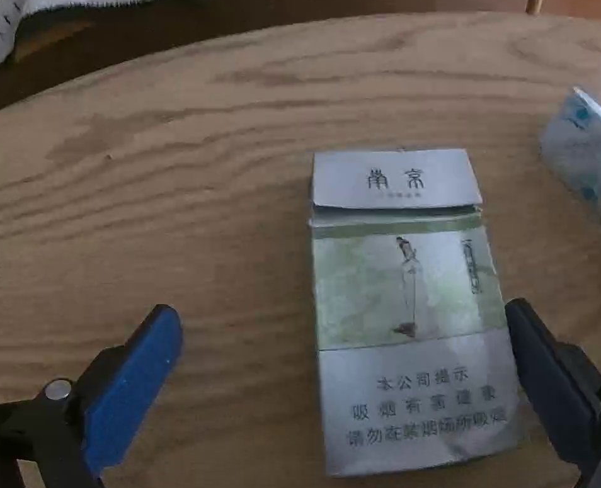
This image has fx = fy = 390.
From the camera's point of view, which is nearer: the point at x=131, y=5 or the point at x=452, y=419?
point at x=452, y=419
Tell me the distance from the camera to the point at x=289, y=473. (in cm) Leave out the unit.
10.1
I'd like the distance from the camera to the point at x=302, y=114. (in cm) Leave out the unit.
15.5
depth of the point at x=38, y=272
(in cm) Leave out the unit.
13.5
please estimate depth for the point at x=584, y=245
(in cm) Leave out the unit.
11.8
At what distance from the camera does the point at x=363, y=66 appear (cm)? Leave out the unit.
16.5
